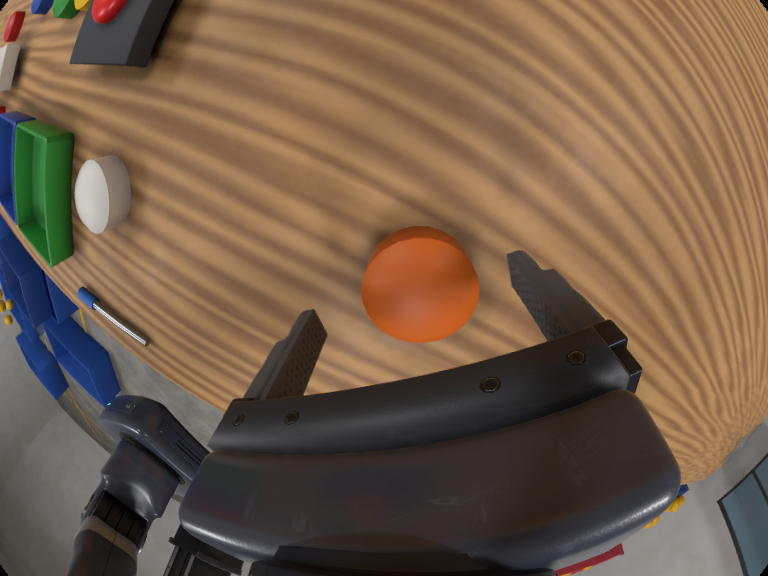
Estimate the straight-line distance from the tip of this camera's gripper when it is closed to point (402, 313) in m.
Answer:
0.02

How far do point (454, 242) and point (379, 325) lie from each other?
0.07 meters

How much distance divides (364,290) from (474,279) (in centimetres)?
6.7

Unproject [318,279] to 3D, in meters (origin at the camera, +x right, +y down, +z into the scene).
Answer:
(-0.049, -0.006, 0.208)

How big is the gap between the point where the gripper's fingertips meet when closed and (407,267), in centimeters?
1.7

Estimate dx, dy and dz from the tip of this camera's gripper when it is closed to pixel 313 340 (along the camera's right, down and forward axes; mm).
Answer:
(-53, 24, -4)

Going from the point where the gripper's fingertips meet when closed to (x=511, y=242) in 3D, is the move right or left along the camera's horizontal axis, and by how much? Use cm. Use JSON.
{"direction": "right", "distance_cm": 7.3}

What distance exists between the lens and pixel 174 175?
0.578 feet

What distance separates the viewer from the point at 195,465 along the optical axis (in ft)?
1.20

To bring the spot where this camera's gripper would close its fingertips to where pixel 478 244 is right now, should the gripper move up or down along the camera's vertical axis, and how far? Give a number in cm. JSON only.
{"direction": "up", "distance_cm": 3.5}

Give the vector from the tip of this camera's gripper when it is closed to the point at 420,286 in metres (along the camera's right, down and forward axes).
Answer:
(0.006, -0.006, 0.008)

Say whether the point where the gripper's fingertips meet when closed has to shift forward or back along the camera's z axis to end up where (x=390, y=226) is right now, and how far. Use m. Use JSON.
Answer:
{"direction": "forward", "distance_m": 0.030}

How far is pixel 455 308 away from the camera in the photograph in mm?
168

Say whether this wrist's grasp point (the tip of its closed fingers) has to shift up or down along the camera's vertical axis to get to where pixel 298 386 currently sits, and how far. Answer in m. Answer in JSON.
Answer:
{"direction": "down", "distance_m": 0.041}

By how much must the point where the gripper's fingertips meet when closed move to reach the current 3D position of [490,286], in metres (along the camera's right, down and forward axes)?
(0.063, -0.006, 0.043)

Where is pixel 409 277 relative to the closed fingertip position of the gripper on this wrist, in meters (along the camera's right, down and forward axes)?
(0.000, -0.011, 0.006)

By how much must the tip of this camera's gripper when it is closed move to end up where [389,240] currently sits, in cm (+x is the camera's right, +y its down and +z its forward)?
(-1.1, -3.5, 2.0)

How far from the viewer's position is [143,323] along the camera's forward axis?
255mm

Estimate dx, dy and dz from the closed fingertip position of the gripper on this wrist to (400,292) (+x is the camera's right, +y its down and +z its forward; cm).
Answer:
(-0.5, -0.3, 1.1)

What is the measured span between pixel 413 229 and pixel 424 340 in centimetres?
7.2
